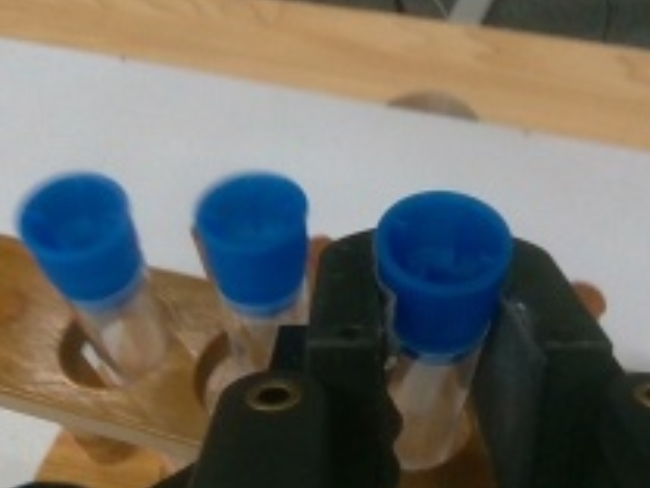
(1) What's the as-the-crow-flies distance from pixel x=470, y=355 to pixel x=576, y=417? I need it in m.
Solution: 0.016 m
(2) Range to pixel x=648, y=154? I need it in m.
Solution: 0.267 m
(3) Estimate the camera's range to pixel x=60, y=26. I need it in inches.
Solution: 16.1 in
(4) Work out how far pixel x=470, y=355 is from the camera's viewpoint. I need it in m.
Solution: 0.085 m
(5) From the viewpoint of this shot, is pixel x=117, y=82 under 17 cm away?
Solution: no
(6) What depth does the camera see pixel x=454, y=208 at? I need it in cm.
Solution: 7.5 cm
